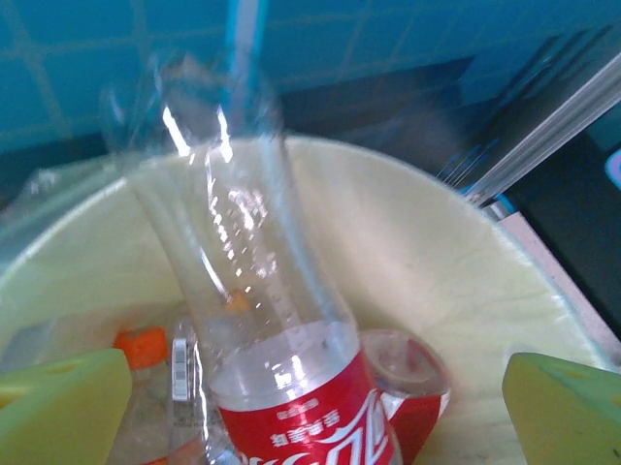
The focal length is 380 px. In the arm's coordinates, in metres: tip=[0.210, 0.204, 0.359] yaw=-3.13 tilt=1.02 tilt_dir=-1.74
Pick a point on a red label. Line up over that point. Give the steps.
Red label: at (301, 423)
Where the gripper would land: (284, 389)
Error right in the image ≈ 0.007 m
Error up in the image ≈ -0.009 m
Image right, in the arm's axes = (cos(yaw), sin(yaw)) = (cos(-3.13), sin(-3.13)) = (-1.000, -0.012)
Image up, in the arm's axes = (-sin(yaw), cos(yaw)) = (0.012, -1.000)
Move = error right × image right + error up × image up = 0.007 × (-1.000, -0.012) + (-0.009) × (0.012, -1.000) = (-0.007, 0.009) m
Goal = tip + move = (0.210, 0.204) + (-0.007, 0.009) = (0.203, 0.213) m
Length of the move = √((-0.007)² + 0.009²) = 0.011 m
Lined up before moving (within 0.02 m)? 0.011 < 0.02, so yes
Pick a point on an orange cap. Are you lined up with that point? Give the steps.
Orange cap: at (144, 345)
Where the gripper would land: (284, 389)
Error right in the image ≈ -0.064 m
Error up in the image ≈ 0.037 m
Image right, in the arm's axes = (cos(yaw), sin(yaw)) = (cos(-3.13), sin(-3.13)) = (-1.000, -0.012)
Image up, in the arm's axes = (-sin(yaw), cos(yaw)) = (0.012, -1.000)
Move = error right × image right + error up × image up = -0.064 × (-1.000, -0.012) + 0.037 × (0.012, -1.000) = (0.064, -0.036) m
Goal = tip + move = (0.210, 0.204) + (0.064, -0.036) = (0.274, 0.168) m
Length of the move = √(0.064² + (-0.036)²) = 0.073 m
Lined up (within 0.02 m)? 0.073 ≥ 0.02, so no
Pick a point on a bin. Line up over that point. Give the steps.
Bin: at (446, 252)
Where the gripper would land: (284, 389)
Error right in the image ≈ 0.100 m
Error up in the image ≈ 0.084 m
Image right, in the arm's axes = (cos(yaw), sin(yaw)) = (cos(-3.13), sin(-3.13)) = (-1.000, -0.012)
Image up, in the arm's axes = (-sin(yaw), cos(yaw)) = (0.012, -1.000)
Move = error right × image right + error up × image up = 0.100 × (-1.000, -0.012) + 0.084 × (0.012, -1.000) = (-0.099, -0.085) m
Goal = tip + move = (0.210, 0.204) + (-0.099, -0.085) = (0.111, 0.119) m
Length of the move = √((-0.099)² + (-0.085)²) = 0.130 m
Lined up before moving (within 0.02 m)? 0.130 ≥ 0.02, so no
